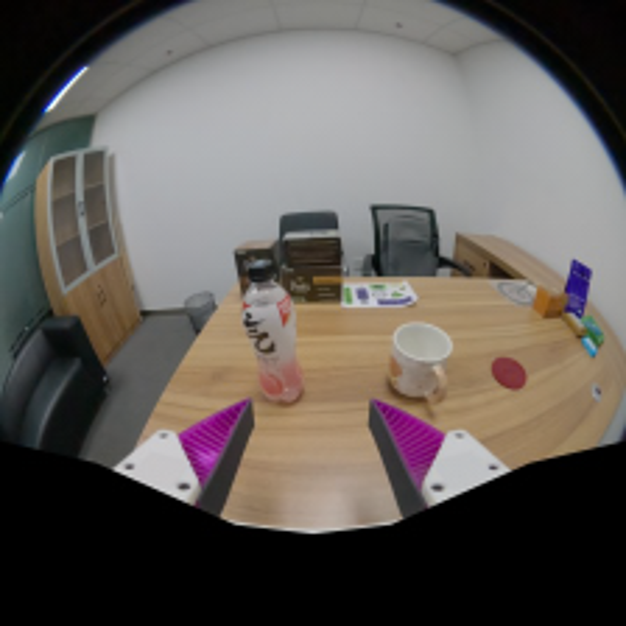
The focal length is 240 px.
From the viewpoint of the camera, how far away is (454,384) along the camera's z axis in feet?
1.146

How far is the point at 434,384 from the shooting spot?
1.007ft

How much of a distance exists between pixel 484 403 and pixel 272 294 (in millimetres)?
363

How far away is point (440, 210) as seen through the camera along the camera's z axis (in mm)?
1600

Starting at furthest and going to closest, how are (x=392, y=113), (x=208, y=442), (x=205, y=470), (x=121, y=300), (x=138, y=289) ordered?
(x=138, y=289) → (x=121, y=300) → (x=392, y=113) → (x=208, y=442) → (x=205, y=470)

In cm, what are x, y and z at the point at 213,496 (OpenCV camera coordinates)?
(-3.7, 6.9, 6.5)

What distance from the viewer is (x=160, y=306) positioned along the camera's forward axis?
2.065 m

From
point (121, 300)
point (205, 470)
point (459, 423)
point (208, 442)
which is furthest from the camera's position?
point (121, 300)

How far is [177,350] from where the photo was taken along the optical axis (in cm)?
162.0

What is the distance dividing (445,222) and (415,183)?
40.4 cm

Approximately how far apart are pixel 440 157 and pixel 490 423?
187.7cm

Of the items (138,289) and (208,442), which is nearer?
(208,442)

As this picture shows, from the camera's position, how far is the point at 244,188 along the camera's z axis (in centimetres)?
157.5

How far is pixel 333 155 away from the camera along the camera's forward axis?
4.753 ft

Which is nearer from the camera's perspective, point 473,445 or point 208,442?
point 473,445

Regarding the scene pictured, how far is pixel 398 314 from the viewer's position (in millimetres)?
549

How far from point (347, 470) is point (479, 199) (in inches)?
84.49

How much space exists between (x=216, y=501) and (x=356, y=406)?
0.299 metres

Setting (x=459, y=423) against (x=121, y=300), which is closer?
(x=459, y=423)

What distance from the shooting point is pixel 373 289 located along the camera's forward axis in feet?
2.188

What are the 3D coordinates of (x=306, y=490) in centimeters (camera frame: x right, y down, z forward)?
(-0.9, 20.8, 22.9)

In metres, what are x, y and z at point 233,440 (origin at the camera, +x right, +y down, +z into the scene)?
(-0.039, 0.062, 0.102)

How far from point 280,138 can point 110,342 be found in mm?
2132
